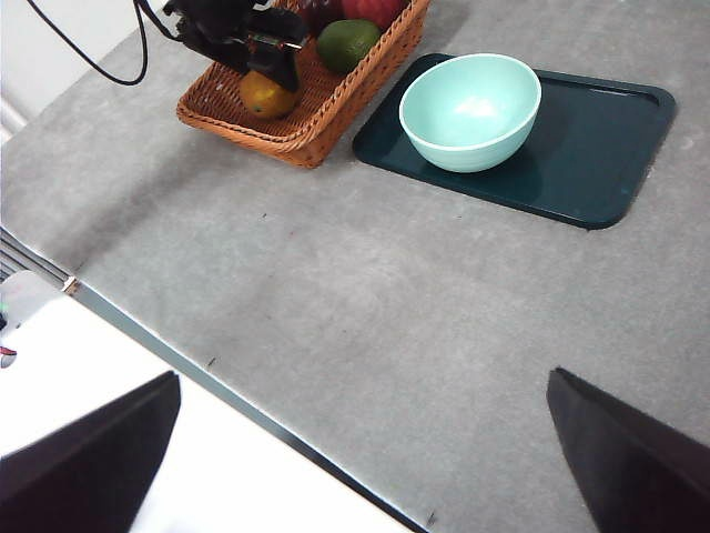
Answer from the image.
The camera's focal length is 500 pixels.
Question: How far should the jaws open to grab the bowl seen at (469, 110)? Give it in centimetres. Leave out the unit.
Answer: 11.8

